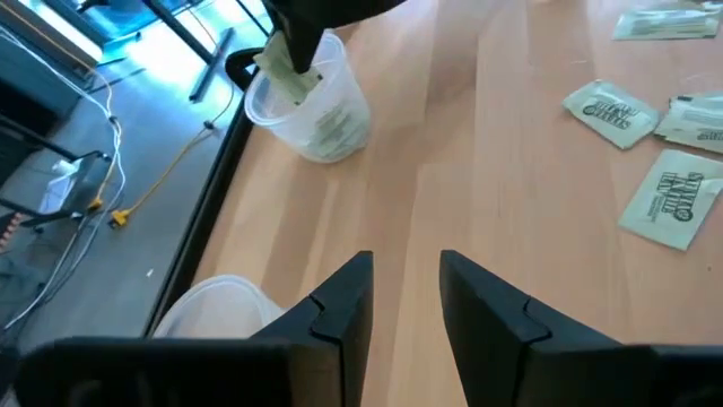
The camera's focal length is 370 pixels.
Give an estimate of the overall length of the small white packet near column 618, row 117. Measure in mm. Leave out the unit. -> 60
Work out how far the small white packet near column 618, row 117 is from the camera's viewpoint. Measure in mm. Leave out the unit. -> 259
